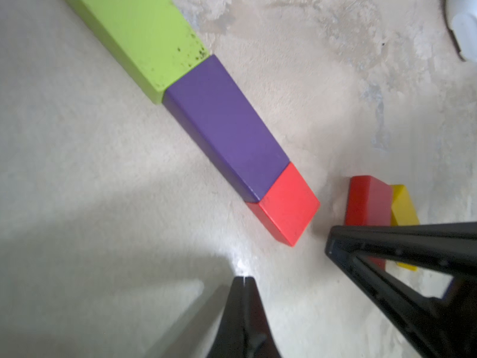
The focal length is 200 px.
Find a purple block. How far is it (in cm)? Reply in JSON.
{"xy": [205, 100], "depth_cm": 8.7}
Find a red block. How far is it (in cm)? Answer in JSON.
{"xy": [286, 209], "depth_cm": 10.3}
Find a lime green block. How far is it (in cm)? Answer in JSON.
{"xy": [143, 30], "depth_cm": 7.7}
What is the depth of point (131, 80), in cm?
8.7
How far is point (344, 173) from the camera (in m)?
0.150
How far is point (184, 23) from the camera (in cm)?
8.5
